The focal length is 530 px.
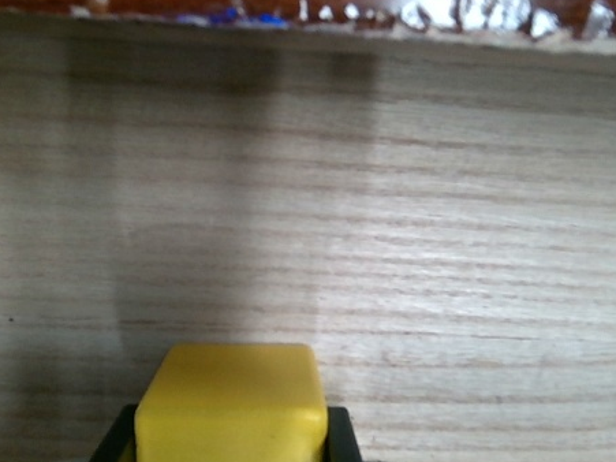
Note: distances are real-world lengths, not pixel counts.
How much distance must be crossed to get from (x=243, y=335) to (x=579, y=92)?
13.4cm

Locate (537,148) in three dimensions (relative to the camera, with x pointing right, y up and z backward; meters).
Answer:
(0.074, 0.027, -0.176)

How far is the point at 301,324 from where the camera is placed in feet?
0.58

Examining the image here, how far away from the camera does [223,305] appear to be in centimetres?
17.5

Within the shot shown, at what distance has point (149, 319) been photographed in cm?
17.4

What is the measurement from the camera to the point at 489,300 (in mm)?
182

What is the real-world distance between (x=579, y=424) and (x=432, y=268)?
80 mm

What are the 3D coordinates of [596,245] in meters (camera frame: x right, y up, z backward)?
(0.096, -0.005, -0.182)

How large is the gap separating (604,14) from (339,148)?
3.65 inches

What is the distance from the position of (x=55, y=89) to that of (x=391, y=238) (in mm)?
117

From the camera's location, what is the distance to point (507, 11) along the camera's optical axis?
8.4 cm

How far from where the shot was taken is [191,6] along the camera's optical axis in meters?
0.08

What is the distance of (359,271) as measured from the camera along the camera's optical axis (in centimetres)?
17.7

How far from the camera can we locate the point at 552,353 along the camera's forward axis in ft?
0.61

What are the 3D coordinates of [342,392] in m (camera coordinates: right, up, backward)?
(0.012, -0.056, -0.183)

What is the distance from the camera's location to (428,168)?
0.570 feet

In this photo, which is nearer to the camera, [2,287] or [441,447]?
[2,287]

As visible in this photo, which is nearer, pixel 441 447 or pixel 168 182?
pixel 168 182

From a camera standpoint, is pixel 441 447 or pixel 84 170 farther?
pixel 441 447

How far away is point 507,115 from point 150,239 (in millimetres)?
122
